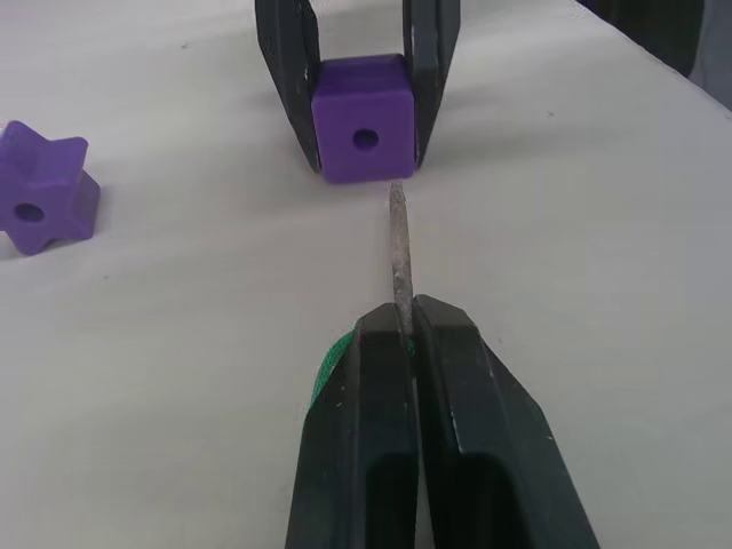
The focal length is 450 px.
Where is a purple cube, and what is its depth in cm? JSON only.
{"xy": [361, 97], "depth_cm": 12.4}
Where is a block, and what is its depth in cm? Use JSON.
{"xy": [49, 197], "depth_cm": 12.8}
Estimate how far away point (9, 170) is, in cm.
12.2
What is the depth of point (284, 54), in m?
0.129
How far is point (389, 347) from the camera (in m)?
0.071
